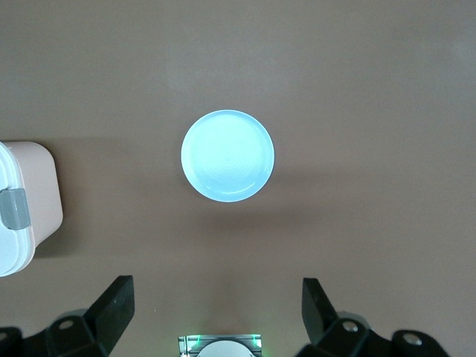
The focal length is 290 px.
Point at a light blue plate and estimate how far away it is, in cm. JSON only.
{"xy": [227, 155], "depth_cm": 58.5}
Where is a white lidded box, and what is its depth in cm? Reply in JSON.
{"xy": [23, 208], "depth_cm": 45.3}
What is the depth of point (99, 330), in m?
0.11
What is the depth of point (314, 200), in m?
0.61
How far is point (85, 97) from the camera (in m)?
0.56
